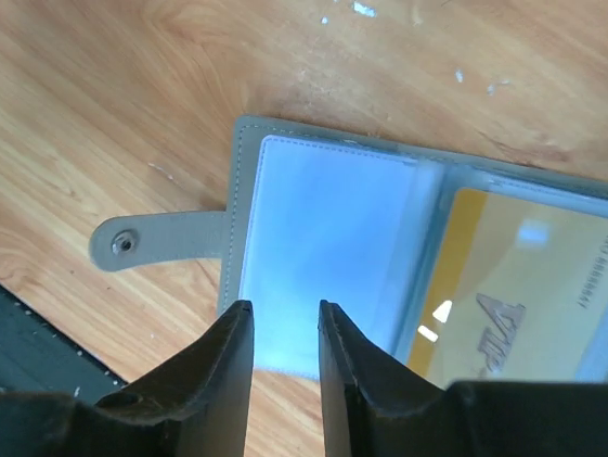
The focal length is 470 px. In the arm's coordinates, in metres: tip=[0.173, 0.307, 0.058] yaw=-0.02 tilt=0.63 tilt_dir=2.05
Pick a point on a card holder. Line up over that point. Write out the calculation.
Card holder: at (332, 230)
Spot straight below the gripper: (296, 280)
Offset right in the image: about 0.014 m
Offset up in the image: about 0.020 m
Image right, in the arm's axes = (cos(yaw), sin(yaw)) = (cos(-0.02), sin(-0.02)) = (1.000, -0.020)
Image up, in the arm's axes = (-sin(yaw), cos(yaw)) = (0.020, 1.000)
Move = offset right * image right + offset up * image up = 0.014 * (1.000, -0.020) + 0.020 * (0.020, 1.000) = (0.014, 0.020) m
Goal = tip + move = (0.173, 0.307) + (0.014, 0.020) = (0.187, 0.327) m
Length of the move = sqrt(0.014^2 + 0.020^2) = 0.024 m
Lined up before the move (within 0.02 m)? 0.024 >= 0.02, so no
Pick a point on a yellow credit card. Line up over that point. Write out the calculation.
Yellow credit card: at (533, 257)
Spot straight below the gripper: (296, 280)
Offset right in the image: about 0.080 m
Offset up in the image: about 0.017 m
Image right, in the arm's axes = (cos(yaw), sin(yaw)) = (cos(-0.02), sin(-0.02)) = (1.000, -0.020)
Image up, in the arm's axes = (-sin(yaw), cos(yaw)) = (0.020, 1.000)
Move = offset right * image right + offset up * image up = 0.080 * (1.000, -0.020) + 0.017 * (0.020, 1.000) = (0.080, 0.015) m
Goal = tip + move = (0.173, 0.307) + (0.080, 0.015) = (0.253, 0.322) m
Length of the move = sqrt(0.080^2 + 0.015^2) = 0.081 m
Lined up before the move (within 0.02 m)? 0.081 >= 0.02, so no
